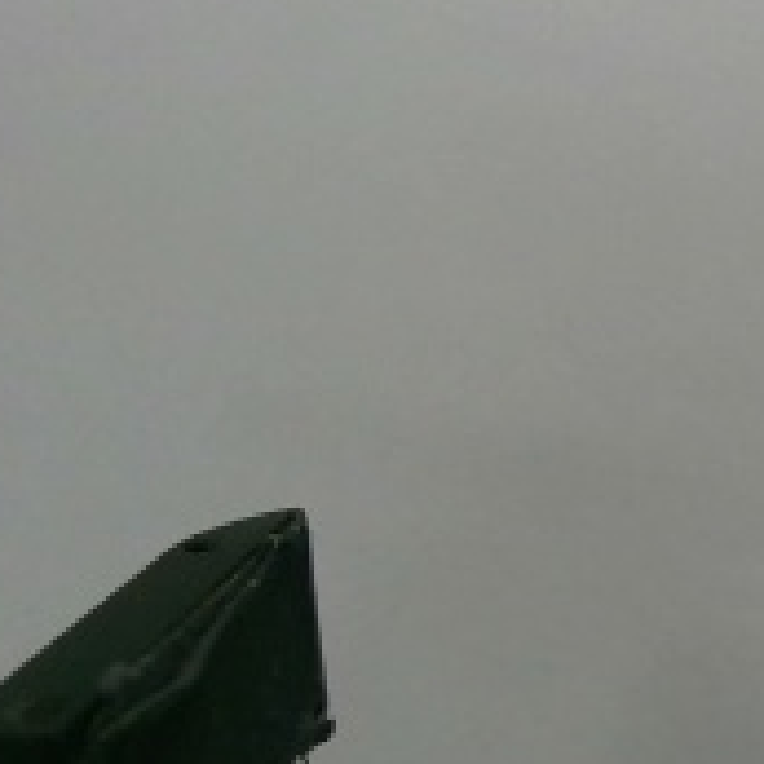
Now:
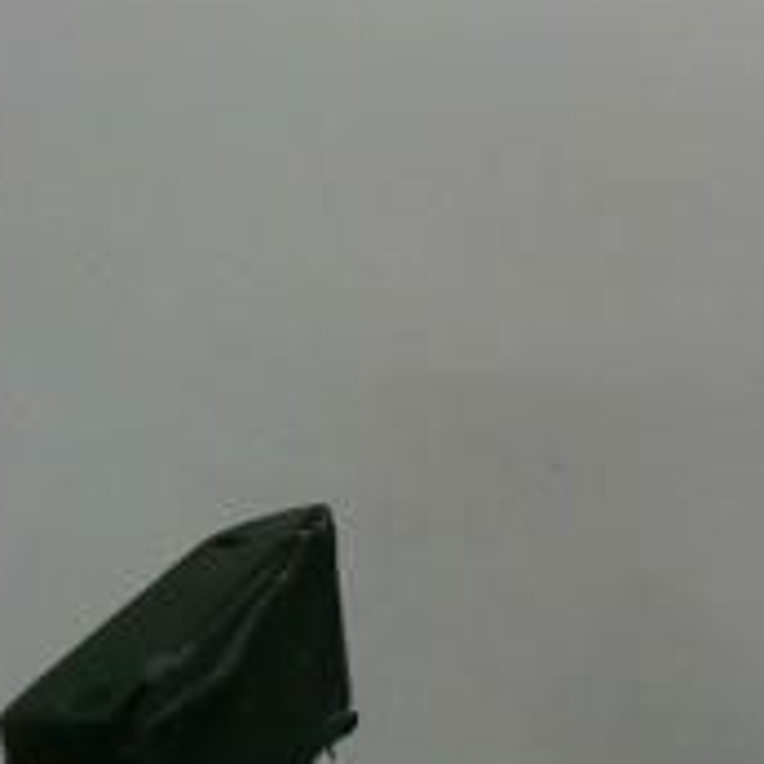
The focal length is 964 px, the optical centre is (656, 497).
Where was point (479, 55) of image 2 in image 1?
[692, 189]
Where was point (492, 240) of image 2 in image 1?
[731, 381]
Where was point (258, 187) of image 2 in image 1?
[504, 325]
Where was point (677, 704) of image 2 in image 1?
out of view
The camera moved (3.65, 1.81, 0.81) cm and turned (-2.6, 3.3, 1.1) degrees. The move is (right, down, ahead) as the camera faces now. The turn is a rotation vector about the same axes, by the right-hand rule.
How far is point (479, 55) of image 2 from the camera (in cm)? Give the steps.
Same point in image 1: (692, 189)
Lens distortion: small
Without the rotation = (692, 189) rotated by (2.6, -3.3, -1.1) degrees = (630, 140)
Disparity in x = 630 − 479 = 151 px
Pixels from centre = 630 − 656 = -26 px
Depth = (focal length × move right − pixels from centre × move ahead) / disparity = (964 × 3.65 − (-26) × 0.81) / 151 = (3518.6 − (-21.06)) / 151 = 3539.66 / 151 = 23.4 cm
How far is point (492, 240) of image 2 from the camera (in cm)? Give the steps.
Same point in image 1: (731, 381)
Lens distortion: small
Without the rotation = (731, 381) rotated by (2.6, -3.3, -1.1) degrees = (673, 336)
Disparity in x = 673 − 492 = 181 px
Pixels from centre = 673 − 656 = 17 px
Depth = (focal length × move right − pixels from centre × move ahead) / disparity = (964 × 3.65 − 17 × 0.81) / 181 = (3518.6 − 13.77) / 181 = 3504.83 / 181 = 19.4 cm
